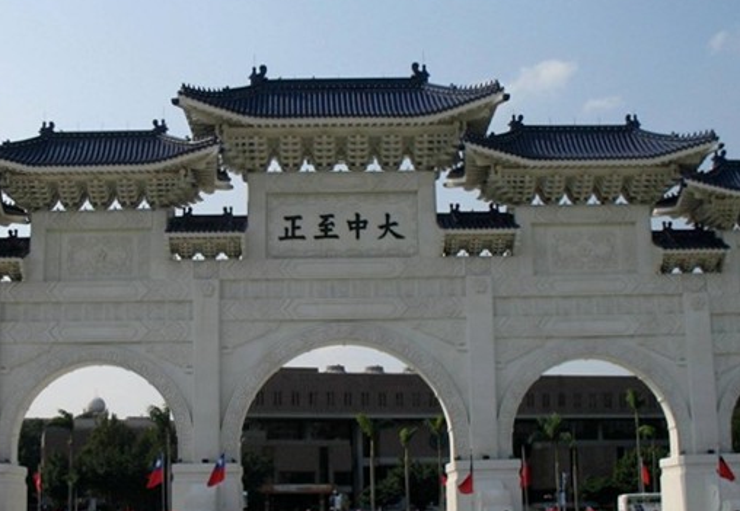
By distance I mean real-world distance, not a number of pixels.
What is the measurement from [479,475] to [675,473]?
4.93 meters

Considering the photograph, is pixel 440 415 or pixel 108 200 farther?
pixel 440 415

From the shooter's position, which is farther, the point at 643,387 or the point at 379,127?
the point at 643,387

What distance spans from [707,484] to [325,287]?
1003 cm

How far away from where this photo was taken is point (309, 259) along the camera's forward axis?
96.2ft

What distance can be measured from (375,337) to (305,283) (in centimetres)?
208

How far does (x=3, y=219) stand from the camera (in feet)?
103

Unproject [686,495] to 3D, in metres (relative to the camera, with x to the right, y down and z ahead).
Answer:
(7.40, 5.61, 29.46)

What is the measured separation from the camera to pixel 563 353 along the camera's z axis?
96.9ft

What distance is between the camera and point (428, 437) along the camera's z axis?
2839 inches

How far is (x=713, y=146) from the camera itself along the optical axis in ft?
97.2

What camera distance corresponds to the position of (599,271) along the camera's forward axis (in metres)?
30.1

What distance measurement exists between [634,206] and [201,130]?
35.3ft

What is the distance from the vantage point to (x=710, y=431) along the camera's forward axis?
29541 mm

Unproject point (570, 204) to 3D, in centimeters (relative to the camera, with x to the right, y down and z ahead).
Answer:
(485, -124, 3031)

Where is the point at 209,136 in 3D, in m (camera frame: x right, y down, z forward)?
(-4.00, -2.97, 30.76)

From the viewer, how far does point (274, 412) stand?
69.6m

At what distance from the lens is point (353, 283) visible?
29303 millimetres

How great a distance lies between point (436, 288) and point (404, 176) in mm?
2838

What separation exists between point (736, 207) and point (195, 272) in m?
13.2
